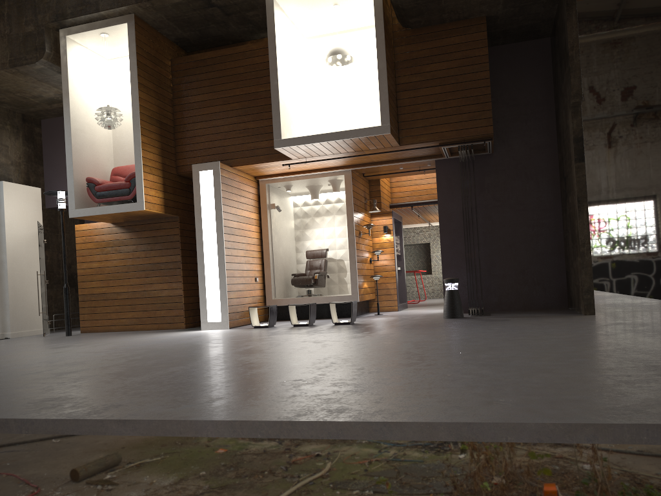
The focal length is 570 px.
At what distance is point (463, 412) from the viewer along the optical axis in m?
2.90

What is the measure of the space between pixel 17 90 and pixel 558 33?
34.5 ft

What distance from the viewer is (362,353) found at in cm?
560

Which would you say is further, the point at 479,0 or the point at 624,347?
the point at 479,0

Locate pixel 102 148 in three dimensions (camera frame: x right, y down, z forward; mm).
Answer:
(-4548, -2552, 11428)

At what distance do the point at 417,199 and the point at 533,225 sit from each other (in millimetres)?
4042

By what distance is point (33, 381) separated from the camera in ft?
16.5

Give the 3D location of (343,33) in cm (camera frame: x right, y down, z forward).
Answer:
(25, -473, 1115)

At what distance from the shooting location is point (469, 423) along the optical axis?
8.84 ft

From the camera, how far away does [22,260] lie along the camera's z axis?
12009mm

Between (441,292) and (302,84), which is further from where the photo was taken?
(441,292)

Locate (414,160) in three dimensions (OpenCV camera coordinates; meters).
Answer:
(1.62, -2.25, 11.10)

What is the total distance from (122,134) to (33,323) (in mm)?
4450

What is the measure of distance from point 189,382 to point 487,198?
26.5ft

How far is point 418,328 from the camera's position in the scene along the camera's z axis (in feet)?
26.7

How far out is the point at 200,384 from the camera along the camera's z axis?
4.29 meters

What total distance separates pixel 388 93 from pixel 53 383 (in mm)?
6817

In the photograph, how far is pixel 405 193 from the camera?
568 inches

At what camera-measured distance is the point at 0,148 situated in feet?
41.2

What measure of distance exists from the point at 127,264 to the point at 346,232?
489cm

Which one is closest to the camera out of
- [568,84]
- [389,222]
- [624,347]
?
[624,347]

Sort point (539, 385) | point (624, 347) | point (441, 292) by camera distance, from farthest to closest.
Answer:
point (441, 292)
point (624, 347)
point (539, 385)

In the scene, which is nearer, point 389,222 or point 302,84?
point 302,84
